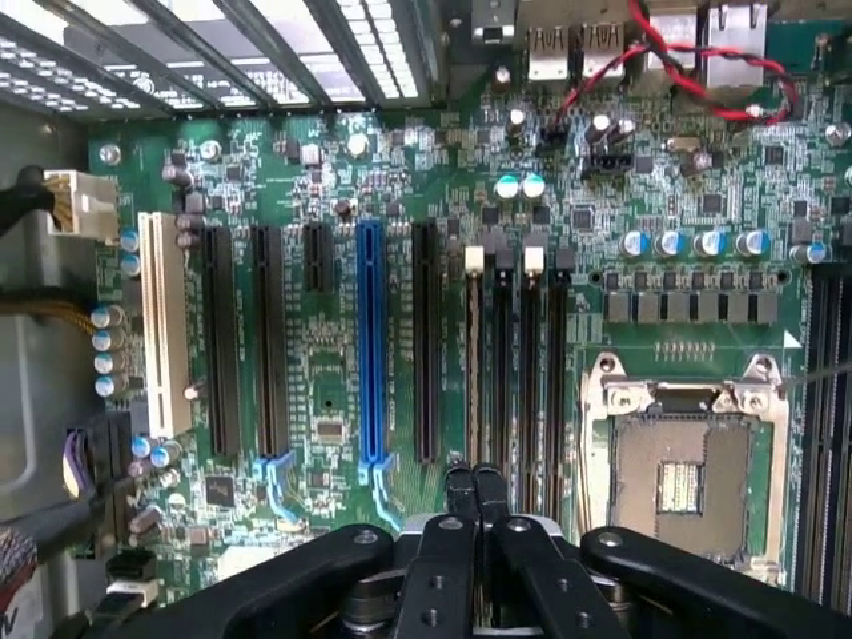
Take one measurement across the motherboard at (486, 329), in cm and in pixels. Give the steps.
Physical size ≈ 27.0 cm
Edge pixels: (96, 339), (807, 322)
Size in the image = √((807 − 96)² + (339 − 322)²) = 711 px
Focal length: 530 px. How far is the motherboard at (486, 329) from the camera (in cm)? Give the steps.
Distance = focal length × physical size ÷ size in the image = 530 × 27.0 ÷ 711 = 20.1 cm
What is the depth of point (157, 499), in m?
0.22
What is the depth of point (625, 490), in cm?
19.9
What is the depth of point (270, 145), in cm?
20.2
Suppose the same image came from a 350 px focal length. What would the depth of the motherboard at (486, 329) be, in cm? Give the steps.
Distance = focal length × physical size ÷ size in the image = 350 × 27.0 ÷ 711 = 13.3 cm
